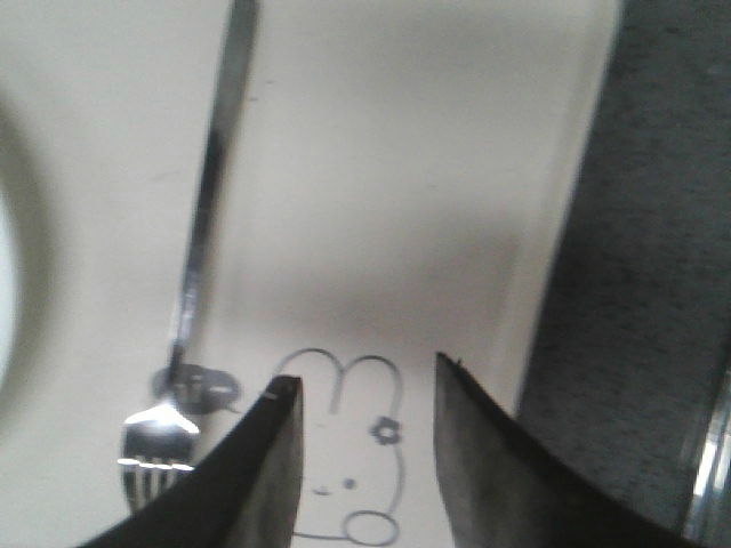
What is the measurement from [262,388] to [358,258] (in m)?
0.059

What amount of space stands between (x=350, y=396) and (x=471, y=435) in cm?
12.3

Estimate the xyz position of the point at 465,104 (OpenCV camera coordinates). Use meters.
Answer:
(0.036, -0.055, 0.198)

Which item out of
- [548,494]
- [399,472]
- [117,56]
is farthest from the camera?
[399,472]

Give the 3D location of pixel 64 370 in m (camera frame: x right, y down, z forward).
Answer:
(-0.104, 0.038, 0.198)

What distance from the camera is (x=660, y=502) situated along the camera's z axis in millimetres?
219

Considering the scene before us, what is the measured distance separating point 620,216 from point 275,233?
0.126 metres

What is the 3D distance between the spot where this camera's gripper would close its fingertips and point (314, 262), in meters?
0.092

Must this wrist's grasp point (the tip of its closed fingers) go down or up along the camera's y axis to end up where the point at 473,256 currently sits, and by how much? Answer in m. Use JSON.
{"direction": "up", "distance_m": 0.034}

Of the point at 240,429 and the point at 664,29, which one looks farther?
the point at 664,29

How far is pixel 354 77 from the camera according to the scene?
196mm

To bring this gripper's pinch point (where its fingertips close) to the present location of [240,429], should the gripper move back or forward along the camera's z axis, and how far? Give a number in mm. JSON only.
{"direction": "back", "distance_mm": 27}

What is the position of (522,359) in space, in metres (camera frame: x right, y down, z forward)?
(0.059, 0.036, 0.206)

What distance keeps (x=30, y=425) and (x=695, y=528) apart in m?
0.251

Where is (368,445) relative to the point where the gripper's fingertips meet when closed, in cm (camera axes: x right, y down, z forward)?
(-0.1, 3.7, 9.2)

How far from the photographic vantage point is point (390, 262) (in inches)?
7.98

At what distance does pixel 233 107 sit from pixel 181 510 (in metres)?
0.152

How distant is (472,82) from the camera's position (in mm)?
198

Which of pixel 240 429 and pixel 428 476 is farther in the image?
pixel 428 476

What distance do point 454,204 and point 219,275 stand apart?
0.087 metres

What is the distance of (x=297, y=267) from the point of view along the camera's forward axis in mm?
201

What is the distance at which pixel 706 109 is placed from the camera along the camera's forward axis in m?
0.205

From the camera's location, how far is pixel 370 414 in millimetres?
208

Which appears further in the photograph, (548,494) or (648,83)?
(648,83)

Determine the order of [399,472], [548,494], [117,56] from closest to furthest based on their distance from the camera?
[548,494] < [117,56] < [399,472]

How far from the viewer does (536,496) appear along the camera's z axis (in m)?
0.071

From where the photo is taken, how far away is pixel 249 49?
0.632 ft
